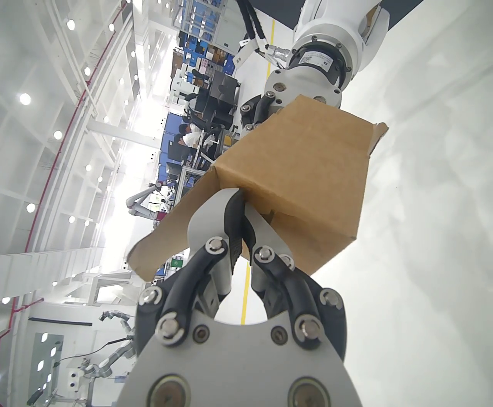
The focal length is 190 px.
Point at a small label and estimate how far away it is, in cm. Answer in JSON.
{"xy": [327, 61], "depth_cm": 18.7}
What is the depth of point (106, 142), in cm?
698.8
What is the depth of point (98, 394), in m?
4.728
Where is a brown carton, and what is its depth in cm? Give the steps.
Position in the image: (302, 167)
Endpoints: (222, 155), (319, 267)
Size in pixels = sqrt((319 - 222)^2 + (267 - 155)^2) = 148 px
Physical size ≈ 10.2 cm
Distance = focal length * physical size / size in pixels = 190 * 10.2 / 148 = 13.1 cm
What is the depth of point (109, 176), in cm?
734.5
